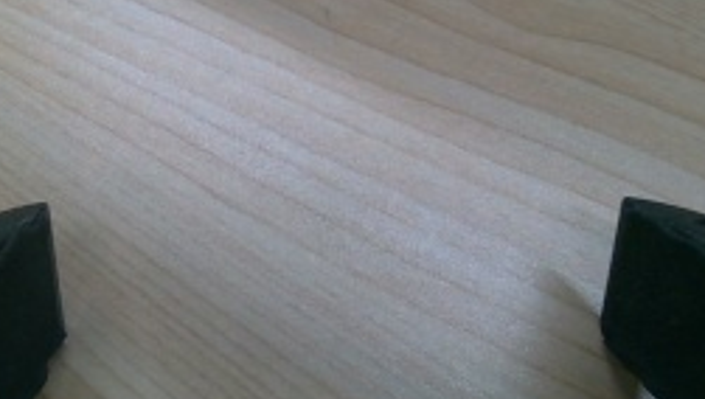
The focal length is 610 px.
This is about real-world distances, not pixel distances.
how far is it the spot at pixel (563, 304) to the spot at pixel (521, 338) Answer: The distance is about 0.4 inches.
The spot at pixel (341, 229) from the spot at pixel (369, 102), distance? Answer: The distance is about 1.1 inches.
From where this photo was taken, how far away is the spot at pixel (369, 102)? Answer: About 4.7 inches.
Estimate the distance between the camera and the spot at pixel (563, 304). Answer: About 4.2 inches from the camera.
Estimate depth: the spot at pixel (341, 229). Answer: It's 4.2 inches away.
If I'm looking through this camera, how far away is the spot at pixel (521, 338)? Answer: The spot at pixel (521, 338) sits about 4.0 inches away.
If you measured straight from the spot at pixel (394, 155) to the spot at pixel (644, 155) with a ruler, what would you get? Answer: About 1.9 inches.
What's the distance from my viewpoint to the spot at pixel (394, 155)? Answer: Maybe 4.6 inches.
